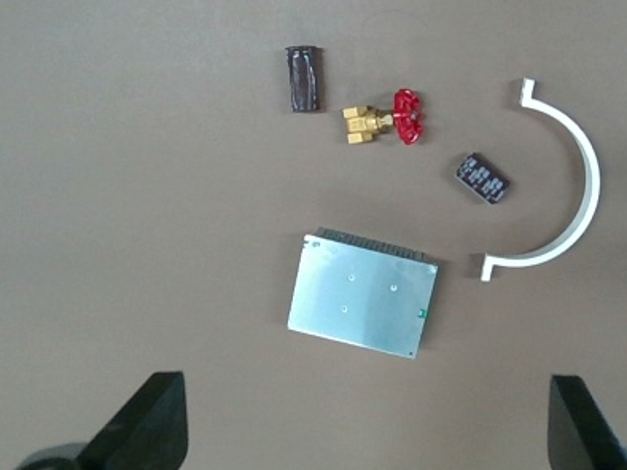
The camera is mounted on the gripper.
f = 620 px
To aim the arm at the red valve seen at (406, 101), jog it 1.0 centimetres right and 9.5 centimetres up.
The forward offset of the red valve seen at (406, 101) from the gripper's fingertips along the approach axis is 40.9 centimetres.
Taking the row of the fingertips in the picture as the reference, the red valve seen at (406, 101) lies above it.
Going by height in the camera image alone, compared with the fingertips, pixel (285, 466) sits lower.
